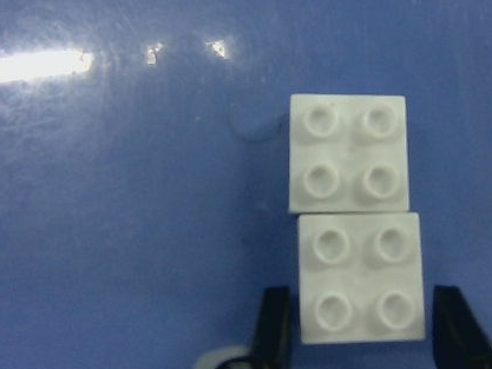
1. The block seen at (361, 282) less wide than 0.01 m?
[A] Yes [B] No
[B] No
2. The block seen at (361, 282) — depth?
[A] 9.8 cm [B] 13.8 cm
[B] 13.8 cm
